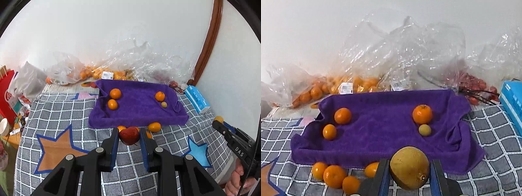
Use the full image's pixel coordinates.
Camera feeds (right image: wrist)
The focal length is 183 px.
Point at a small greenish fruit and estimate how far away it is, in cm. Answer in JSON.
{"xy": [425, 130], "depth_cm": 35.9}
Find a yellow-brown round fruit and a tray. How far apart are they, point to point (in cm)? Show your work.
Yellow-brown round fruit: at (410, 167), depth ≈ 10.8 cm
Tray: at (377, 154), depth ≈ 29.9 cm
Difference across the image ≈ 6.2 cm
Depth difference = 29.9 - 10.8 = 19.1 cm
Distance = √(difference across the image² + depth difference²) = √(6.2² + 19.1²) = 20.1 cm
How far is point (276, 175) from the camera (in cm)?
29.6
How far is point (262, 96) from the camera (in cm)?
38.4
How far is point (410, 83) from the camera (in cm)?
46.1
